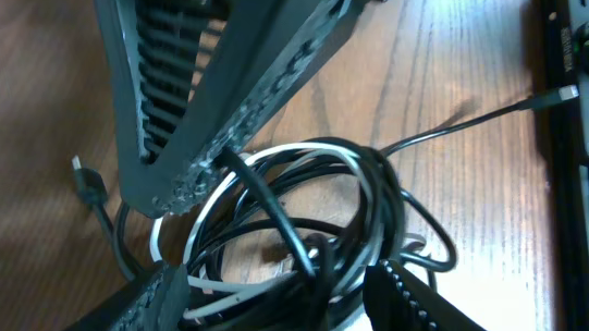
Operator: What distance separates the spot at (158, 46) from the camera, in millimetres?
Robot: 87 mm
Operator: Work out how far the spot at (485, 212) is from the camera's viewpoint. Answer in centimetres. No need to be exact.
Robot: 25 cm
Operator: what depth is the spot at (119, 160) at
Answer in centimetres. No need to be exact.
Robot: 10 cm
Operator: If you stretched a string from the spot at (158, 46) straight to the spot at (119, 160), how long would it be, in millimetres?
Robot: 34 mm
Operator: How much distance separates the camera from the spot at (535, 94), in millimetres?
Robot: 304 mm
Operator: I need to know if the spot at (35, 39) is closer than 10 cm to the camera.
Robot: no
